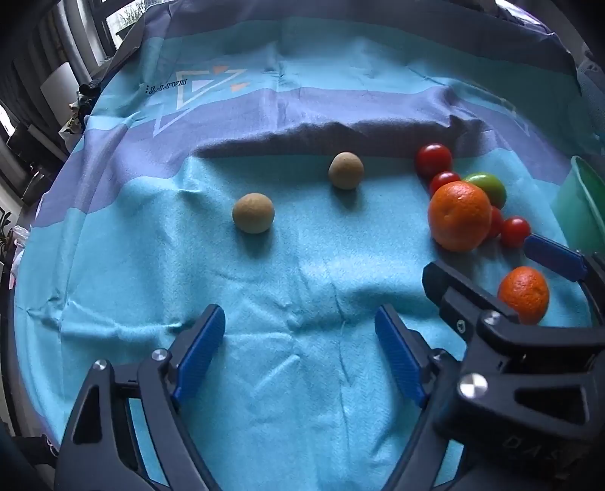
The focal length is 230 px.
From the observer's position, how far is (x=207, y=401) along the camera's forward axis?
92mm

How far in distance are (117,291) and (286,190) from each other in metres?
0.145

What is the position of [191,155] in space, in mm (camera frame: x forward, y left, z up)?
(152, 84, 70)

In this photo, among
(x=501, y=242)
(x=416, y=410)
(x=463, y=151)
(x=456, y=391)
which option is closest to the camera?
(x=456, y=391)

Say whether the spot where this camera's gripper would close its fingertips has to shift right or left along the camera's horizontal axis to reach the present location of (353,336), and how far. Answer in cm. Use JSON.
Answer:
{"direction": "right", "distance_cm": 2.7}

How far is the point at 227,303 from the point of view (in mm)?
125

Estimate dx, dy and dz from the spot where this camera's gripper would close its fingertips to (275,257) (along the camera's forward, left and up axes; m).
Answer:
(0.011, 0.017, 0.029)

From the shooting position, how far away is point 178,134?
0.214 metres

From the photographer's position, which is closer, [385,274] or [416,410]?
[416,410]

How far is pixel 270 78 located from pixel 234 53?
13.7 centimetres

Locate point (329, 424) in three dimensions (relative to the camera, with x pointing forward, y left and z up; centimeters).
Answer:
(9.1, -1.3, -8.9)

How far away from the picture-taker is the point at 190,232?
0.414 ft

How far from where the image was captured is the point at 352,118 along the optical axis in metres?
0.165

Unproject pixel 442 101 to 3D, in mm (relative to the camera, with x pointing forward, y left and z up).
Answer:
(195, -164, 172)

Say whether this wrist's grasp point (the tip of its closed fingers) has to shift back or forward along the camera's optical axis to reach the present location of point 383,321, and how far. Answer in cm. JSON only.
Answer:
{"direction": "back", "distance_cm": 2.7}

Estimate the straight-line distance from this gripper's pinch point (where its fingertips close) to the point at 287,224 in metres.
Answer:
0.055

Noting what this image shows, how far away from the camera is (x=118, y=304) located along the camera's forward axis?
116mm

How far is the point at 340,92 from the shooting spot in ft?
0.776

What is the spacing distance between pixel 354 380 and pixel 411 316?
0.048 m

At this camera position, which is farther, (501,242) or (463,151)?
(463,151)

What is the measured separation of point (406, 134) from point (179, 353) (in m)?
0.210

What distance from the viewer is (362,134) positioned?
0.161 metres

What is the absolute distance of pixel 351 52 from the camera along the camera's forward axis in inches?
11.28

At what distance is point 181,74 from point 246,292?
418 mm

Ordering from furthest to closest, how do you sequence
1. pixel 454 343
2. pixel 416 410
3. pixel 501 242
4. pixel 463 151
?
pixel 463 151
pixel 501 242
pixel 454 343
pixel 416 410

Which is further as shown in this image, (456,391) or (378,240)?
(378,240)

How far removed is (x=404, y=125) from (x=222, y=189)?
6.03 inches
